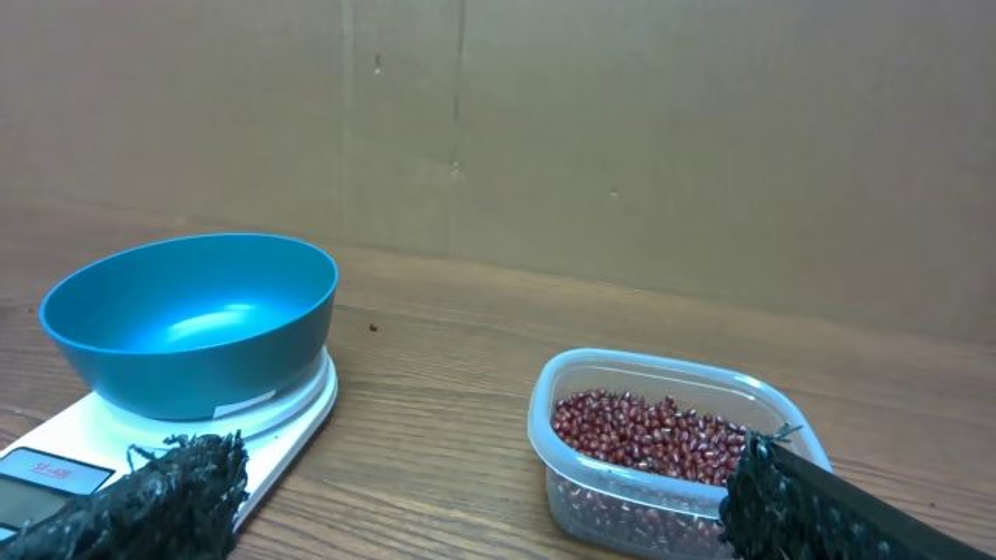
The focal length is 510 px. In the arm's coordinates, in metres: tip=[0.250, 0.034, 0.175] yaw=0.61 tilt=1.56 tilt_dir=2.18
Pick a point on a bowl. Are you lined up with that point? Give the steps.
Bowl: pixel (184, 324)
Going straight down, the gripper lands: below the image
Error right in the image ≈ -0.223 m
Error up in the image ≈ 0.251 m
Image right, in the arm's axes = (cos(yaw), sin(yaw)) = (cos(0.61), sin(0.61)) = (0.820, 0.573)
Image up, in the arm's axes = (-sin(yaw), cos(yaw)) = (-0.573, 0.820)
Move = error right × image right + error up × image up = -0.223 × (0.820, 0.573) + 0.251 × (-0.573, 0.820) = (-0.327, 0.078) m
New position = tip + move = (0.250, 0.034) + (-0.327, 0.078) = (-0.077, 0.112) m
Length of the move = √((-0.327)² + 0.078²) = 0.336 m
Lined up (within 0.02 m)? 0.336 ≥ 0.02, so no
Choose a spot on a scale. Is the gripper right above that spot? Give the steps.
Scale: pixel (64, 461)
Going straight down, the gripper lands: below the image
Error right in the image ≈ -0.234 m
Error up in the image ≈ 0.140 m
Image right, in the arm's axes = (cos(yaw), sin(yaw)) = (cos(0.61), sin(0.61)) = (0.820, 0.573)
Image up, in the arm's axes = (-sin(yaw), cos(yaw)) = (-0.573, 0.820)
Move = error right × image right + error up × image up = -0.234 × (0.820, 0.573) + 0.140 × (-0.573, 0.820) = (-0.272, -0.019) m
New position = tip + move = (0.250, 0.034) + (-0.272, -0.019) = (-0.022, 0.015) m
Length of the move = √((-0.272)² + (-0.019)²) = 0.273 m
Lined up (within 0.02 m)? 0.273 ≥ 0.02, so no
